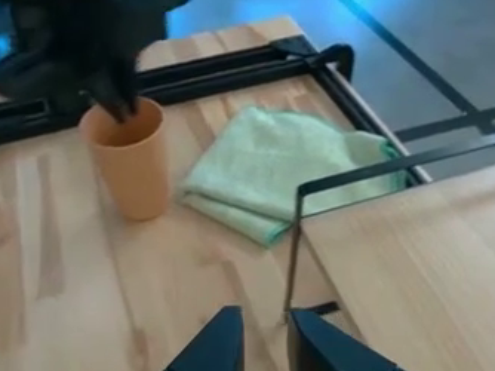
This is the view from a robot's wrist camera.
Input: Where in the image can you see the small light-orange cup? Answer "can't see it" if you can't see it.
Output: (129, 156)
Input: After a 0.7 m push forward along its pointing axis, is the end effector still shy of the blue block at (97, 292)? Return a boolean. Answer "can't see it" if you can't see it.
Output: can't see it
